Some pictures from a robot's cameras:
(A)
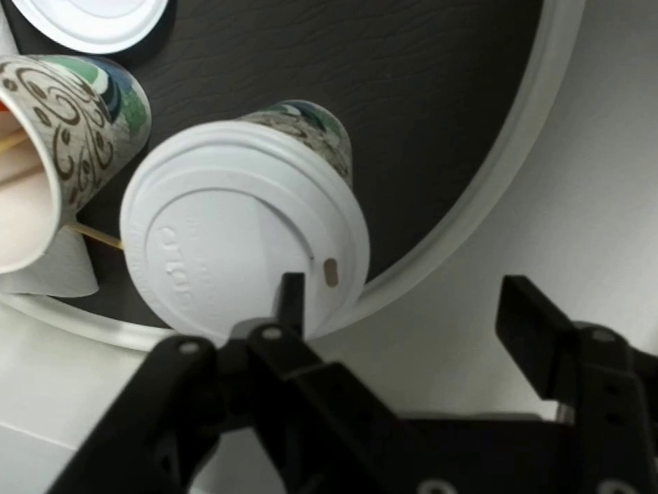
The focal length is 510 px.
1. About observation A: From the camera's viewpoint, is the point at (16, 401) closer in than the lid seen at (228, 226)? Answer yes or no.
No.
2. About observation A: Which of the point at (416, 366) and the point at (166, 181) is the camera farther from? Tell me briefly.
The point at (416, 366), it's more distant.
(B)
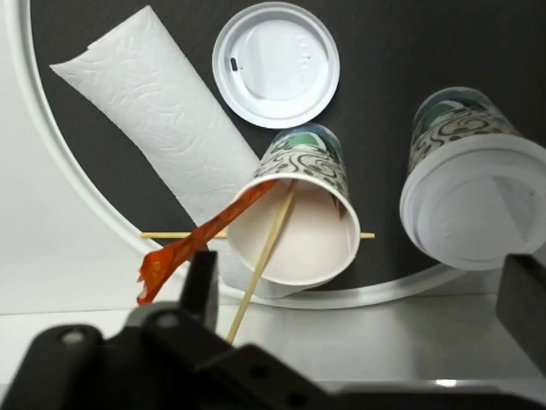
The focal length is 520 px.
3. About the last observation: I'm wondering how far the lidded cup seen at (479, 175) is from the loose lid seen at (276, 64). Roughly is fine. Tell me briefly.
Approximately 0.18 m.
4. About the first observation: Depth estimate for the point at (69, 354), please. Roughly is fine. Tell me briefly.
Estimated at 0.35 m.
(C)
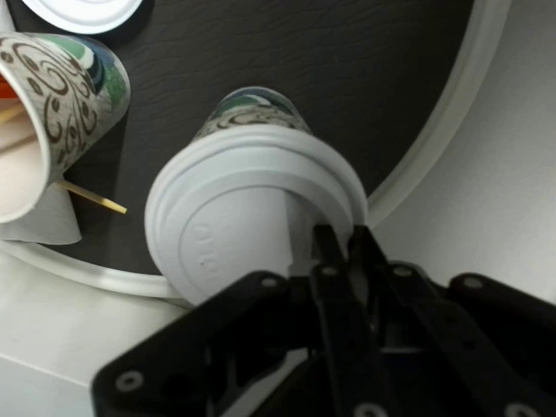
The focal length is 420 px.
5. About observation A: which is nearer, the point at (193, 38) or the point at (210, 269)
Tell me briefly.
The point at (210, 269) sits closer.
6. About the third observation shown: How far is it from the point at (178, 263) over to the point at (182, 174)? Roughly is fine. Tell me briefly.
~0.04 m
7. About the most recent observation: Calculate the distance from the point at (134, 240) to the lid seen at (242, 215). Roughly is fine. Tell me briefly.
Estimated: 0.20 m.
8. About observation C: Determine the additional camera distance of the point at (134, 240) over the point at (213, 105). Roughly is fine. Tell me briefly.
Depth difference is 0.06 m.
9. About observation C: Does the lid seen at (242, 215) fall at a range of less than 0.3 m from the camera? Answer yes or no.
Yes.
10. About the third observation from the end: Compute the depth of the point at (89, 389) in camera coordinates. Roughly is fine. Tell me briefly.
Roughly 0.34 m.
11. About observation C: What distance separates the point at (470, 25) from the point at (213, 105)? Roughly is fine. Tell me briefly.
Just about 0.15 m.
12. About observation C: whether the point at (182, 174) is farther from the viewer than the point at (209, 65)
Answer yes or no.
No.
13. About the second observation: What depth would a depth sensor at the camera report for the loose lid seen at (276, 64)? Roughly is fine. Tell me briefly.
Estimated at 0.39 m.
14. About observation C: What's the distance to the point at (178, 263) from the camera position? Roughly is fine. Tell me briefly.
0.17 m or so.
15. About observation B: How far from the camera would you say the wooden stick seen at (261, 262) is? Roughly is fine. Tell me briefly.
0.36 m or so.
